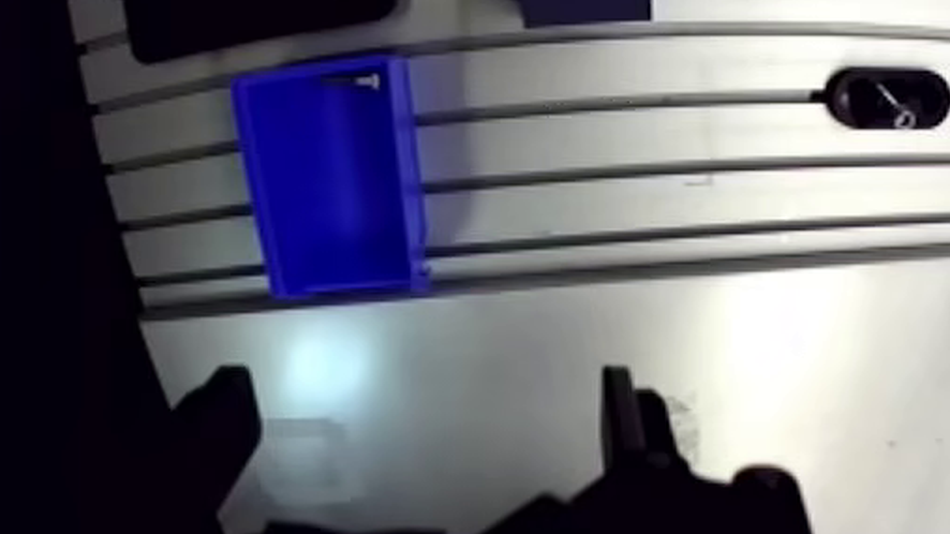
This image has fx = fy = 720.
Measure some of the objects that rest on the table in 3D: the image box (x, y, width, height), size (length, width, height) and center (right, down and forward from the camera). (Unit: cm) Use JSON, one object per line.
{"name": "blue plastic bin", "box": [232, 56, 195, 242], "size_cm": [16.2, 10.9, 7.7], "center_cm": [-8.9, -5.8, 47.5]}

